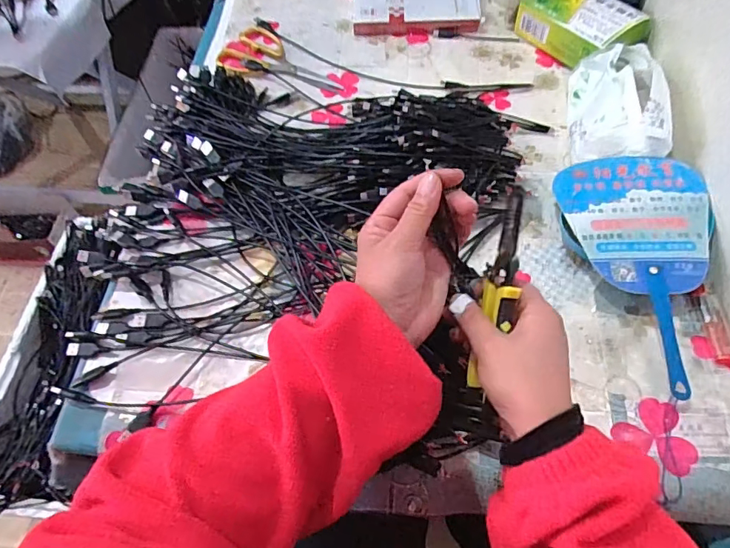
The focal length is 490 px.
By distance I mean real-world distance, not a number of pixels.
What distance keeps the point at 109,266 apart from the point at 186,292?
0.089 metres

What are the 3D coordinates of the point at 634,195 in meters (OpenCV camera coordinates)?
(0.278, -0.082, 0.510)

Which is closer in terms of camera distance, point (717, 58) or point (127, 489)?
point (127, 489)

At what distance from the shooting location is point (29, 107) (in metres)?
1.436

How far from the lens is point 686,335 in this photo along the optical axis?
471mm

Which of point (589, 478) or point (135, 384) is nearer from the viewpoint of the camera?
point (589, 478)

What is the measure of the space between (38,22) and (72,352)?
0.603 m

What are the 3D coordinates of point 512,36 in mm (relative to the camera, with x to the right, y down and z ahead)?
(207, -332, 690)

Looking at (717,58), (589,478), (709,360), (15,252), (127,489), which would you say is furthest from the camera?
(15,252)

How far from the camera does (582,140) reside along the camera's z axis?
0.550 metres

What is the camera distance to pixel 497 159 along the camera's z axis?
1.793ft

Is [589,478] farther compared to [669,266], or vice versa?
[669,266]

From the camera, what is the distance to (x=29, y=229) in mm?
1203

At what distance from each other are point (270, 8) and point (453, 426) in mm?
668

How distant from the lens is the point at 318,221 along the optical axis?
52.7 centimetres

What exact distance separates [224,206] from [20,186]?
3.191 ft

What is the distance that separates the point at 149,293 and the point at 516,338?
14.74 inches

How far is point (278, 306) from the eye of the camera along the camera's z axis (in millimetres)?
489

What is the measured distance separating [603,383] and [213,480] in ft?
1.135

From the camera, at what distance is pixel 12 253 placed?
1.187 meters

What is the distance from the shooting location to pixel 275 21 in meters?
0.733

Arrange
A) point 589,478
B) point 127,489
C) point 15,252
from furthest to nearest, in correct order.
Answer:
point 15,252 > point 127,489 > point 589,478

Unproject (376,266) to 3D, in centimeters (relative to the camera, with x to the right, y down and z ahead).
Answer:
(0.8, -0.5, 34.3)
